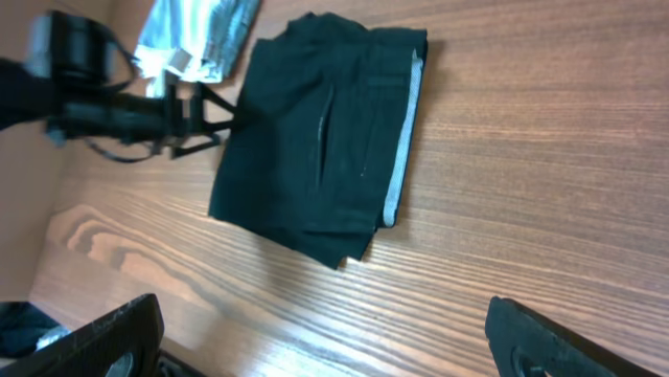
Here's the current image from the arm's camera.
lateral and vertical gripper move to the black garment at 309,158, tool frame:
0.03 m left / 0.07 m down
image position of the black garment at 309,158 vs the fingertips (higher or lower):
higher
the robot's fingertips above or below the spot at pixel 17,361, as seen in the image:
above
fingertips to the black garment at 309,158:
0.34 m
